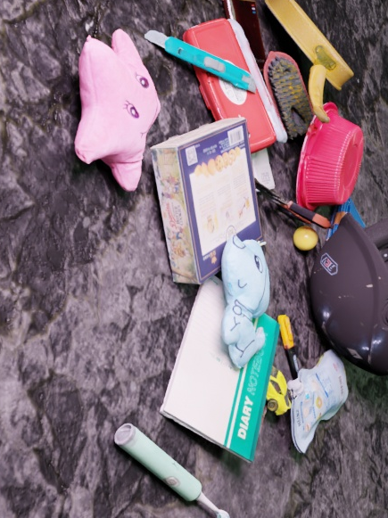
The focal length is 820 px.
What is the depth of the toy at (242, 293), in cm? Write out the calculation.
Opposite edges: (236, 235), (238, 367)
True size across the view ≈ 17.4 cm
Size in the image = √((238 − 236)² + (367 − 235)²) = 132 px
Depth = focal length × true size ÷ size in the image = 820 × 17.4 ÷ 132 = 108.1 cm
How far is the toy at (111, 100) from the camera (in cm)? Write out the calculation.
Opposite edges: (128, 34), (118, 184)
True size across the view ≈ 17.3 cm
Size in the image = √((128 − 118)² + (184 − 34)²) = 150 px
Depth = focal length × true size ÷ size in the image = 820 × 17.3 ÷ 150 = 94.6 cm
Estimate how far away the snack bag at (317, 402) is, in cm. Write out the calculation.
Opposite edges: (330, 350), (303, 453)
True size across the view ≈ 16.4 cm
Size in the image = √((330 − 303)² + (453 − 350)²) = 106 px
Depth = focal length × true size ÷ size in the image = 820 × 16.4 ÷ 106 = 126.9 cm
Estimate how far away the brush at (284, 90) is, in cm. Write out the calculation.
Opposite edges: (271, 51), (304, 134)
True size across the view ≈ 14.8 cm
Size in the image = √((304 − 271)² + (134 − 51)²) = 89 px
Depth = focal length × true size ÷ size in the image = 820 × 14.8 ÷ 89 = 136.4 cm
